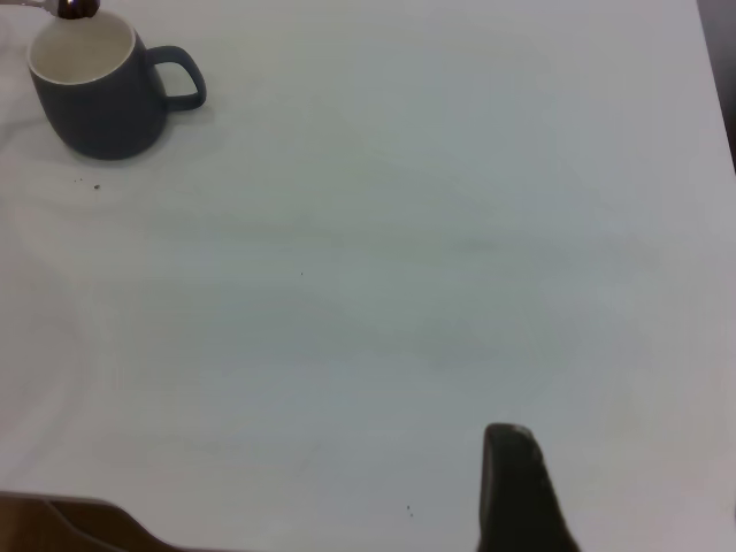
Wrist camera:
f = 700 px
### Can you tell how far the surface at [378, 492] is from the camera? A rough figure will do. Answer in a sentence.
From where the picture was taken, the surface at [378, 492] is about 45 cm away.

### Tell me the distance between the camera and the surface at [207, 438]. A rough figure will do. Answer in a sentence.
The z-distance from the camera to the surface at [207, 438] is 46 cm.

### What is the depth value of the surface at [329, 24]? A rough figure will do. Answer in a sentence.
The distance from the camera to the surface at [329, 24] is 64 cm.

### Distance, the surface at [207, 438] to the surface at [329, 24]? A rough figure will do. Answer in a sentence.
From the surface at [207, 438] to the surface at [329, 24] it is 39 cm.

